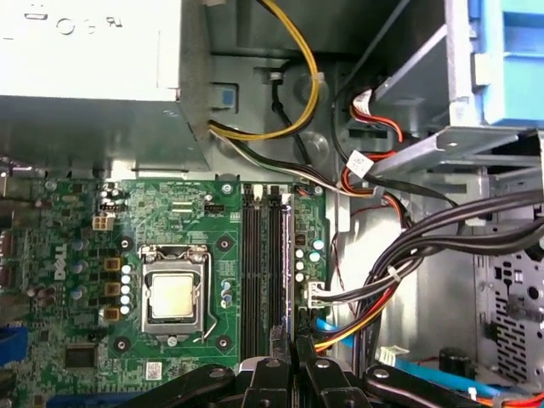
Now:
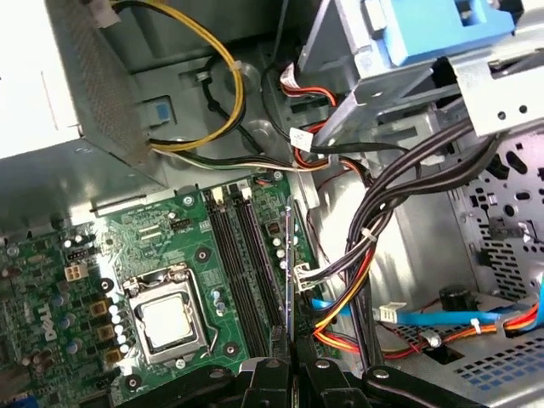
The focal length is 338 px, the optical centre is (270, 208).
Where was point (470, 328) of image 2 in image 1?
[465, 396]
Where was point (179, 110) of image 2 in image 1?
[243, 101]
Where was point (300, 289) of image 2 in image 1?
[309, 306]
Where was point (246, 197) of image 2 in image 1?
[284, 202]
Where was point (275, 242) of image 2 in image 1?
[298, 253]
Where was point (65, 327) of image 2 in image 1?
[76, 272]
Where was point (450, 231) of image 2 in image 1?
[464, 295]
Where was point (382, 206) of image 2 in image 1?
[413, 250]
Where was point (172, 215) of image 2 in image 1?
[209, 197]
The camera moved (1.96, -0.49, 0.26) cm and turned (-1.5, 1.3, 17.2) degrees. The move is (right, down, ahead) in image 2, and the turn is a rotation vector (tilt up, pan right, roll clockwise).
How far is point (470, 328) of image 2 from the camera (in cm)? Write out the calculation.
Same point in image 1: (465, 396)
Lens distortion: small
With the camera's turn undone = (465, 396) rotated by (1.5, -1.3, -17.2) degrees = (497, 319)
Shift in x = 497 − 470 = 27 px
Pixels from centre = 497 − 270 = 227 px
Depth = (focal length × move right − pixels from centre × move ahead) ÷ shift = (338 × 1.96 − 227 × 0.26) ÷ 27 = (662.48 − 59.02) ÷ 27 = 603.46 ÷ 27 = 22.4 cm
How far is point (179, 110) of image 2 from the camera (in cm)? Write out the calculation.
Same point in image 1: (243, 101)
Lens distortion: small
With the camera's turn undone = (243, 101) rotated by (1.5, -1.3, -17.2) degrees = (203, 105)
Shift in x = 203 − 179 = 24 px
Pixels from centre = 203 − 270 = -67 px
Depth = (focal length × move right − pixels from centre × move ahead) ÷ shift = (338 × 1.96 − (-67) × 0.26) ÷ 24 = (662.48 − (-17.42)) ÷ 24 = 679.9 ÷ 24 = 28.3 cm
